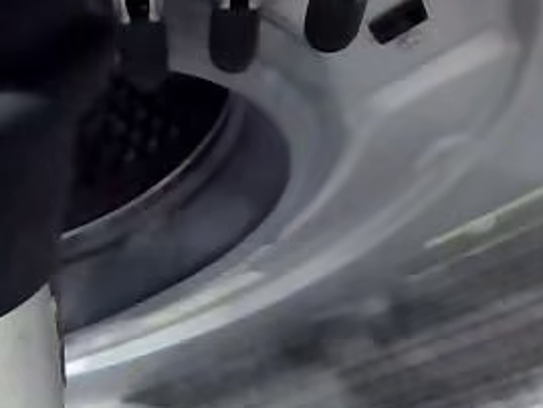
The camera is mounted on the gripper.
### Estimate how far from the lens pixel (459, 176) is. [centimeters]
33.1 cm

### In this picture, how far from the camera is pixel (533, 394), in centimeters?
55.7 cm

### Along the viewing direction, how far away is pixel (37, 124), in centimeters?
5.6 cm

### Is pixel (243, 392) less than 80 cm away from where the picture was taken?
yes

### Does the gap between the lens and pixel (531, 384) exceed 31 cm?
yes

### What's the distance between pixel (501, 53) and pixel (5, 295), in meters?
0.230 m

